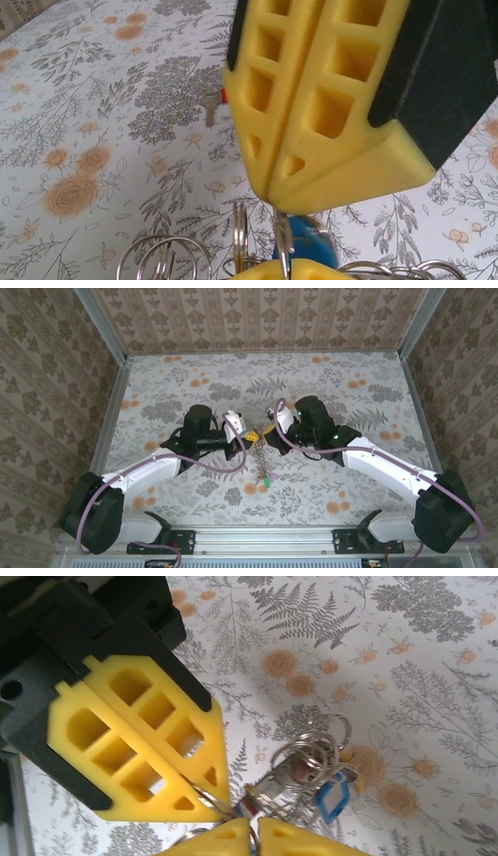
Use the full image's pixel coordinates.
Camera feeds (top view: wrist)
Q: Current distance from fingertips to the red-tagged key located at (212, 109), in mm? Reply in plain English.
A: Distance from the claw tips to the red-tagged key located at (212, 109) is estimated at 321 mm.
